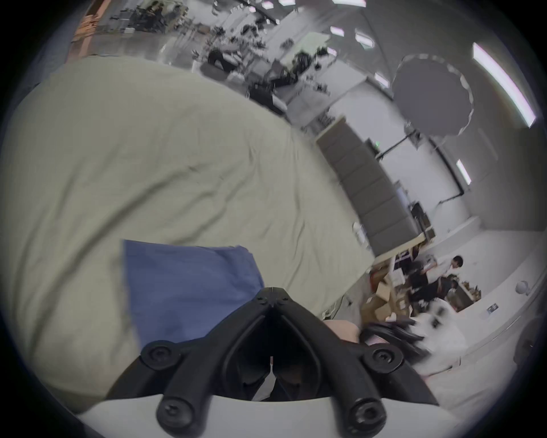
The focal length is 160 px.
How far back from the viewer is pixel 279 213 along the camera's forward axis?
44.4 cm

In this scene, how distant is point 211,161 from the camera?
1.170ft

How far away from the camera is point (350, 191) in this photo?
1.136m

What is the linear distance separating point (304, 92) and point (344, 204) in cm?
310.3

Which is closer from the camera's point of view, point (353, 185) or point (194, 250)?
point (194, 250)

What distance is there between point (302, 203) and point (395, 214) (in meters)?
0.793

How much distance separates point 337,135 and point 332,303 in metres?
1.314

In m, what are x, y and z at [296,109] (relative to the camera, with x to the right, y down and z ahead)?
(0.484, -2.314, 2.855)

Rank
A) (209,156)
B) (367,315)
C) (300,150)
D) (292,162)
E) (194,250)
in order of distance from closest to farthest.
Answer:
(194,250) < (209,156) < (292,162) < (300,150) < (367,315)

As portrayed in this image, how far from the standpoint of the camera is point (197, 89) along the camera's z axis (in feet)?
1.607

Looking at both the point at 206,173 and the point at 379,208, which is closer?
the point at 206,173

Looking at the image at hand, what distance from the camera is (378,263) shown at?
3.211 ft

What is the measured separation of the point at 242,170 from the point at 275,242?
21.3cm

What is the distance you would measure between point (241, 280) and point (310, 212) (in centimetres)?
39.4

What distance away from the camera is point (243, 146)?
48.9cm

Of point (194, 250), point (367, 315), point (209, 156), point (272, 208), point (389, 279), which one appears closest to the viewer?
point (194, 250)

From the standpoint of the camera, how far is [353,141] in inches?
43.65

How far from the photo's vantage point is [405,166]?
19.324ft

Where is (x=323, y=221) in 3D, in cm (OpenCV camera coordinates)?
(19.8, 0.5, 62.3)

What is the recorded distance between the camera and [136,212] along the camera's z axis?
19.1 cm

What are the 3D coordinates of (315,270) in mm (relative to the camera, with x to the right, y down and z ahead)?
(117, 142, 432)

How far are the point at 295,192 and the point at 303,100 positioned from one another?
324.7cm
